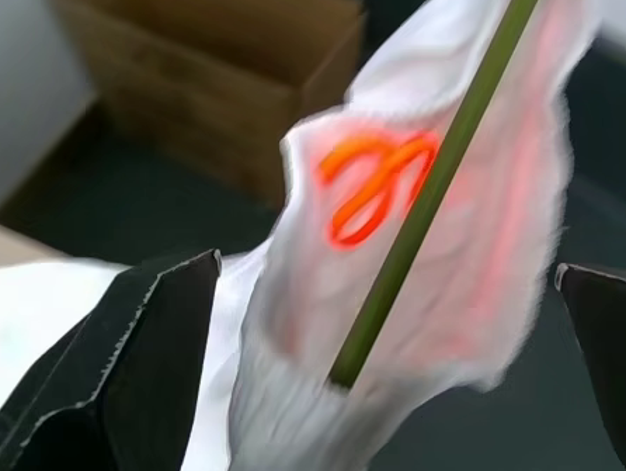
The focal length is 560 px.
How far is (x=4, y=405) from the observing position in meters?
0.062

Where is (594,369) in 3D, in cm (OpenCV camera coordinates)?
(4.8, 2.3, 9.1)

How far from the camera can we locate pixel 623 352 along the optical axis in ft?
0.265

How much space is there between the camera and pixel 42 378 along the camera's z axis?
64mm

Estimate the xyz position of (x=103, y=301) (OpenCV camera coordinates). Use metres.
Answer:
(-0.028, 0.009, 0.075)

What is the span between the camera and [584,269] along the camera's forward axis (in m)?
0.094

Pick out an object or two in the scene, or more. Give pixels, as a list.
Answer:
- gathered fabric [326, 367]
- thin olive wire hanger [462, 135]

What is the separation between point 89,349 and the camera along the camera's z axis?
6.6 cm

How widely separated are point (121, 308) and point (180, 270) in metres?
0.014

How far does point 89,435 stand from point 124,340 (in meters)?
0.011

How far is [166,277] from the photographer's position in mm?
79

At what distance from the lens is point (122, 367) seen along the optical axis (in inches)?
2.53

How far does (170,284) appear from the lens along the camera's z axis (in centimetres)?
8.0
